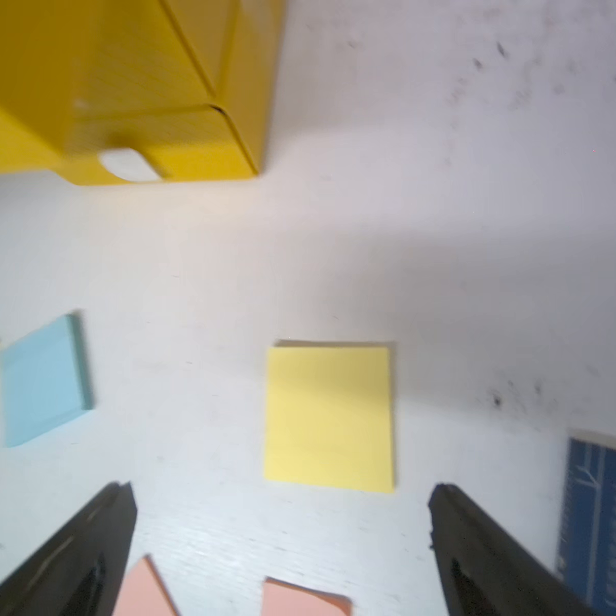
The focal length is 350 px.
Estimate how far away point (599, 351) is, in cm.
18.4
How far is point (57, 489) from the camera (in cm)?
25.6
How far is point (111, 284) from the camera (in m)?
0.282
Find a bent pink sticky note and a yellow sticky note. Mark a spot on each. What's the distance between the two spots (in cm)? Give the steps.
Bent pink sticky note: pixel (137, 589), depth ≈ 22.3 cm
Yellow sticky note: pixel (329, 414), depth ≈ 21.5 cm
Difference in the image plane ≈ 16.4 cm
Depth difference = 22.3 - 21.5 = 0.8 cm
Total distance = √(difference in the image plane² + depth difference²) = √(16.4² + 0.8²) = 16.4 cm
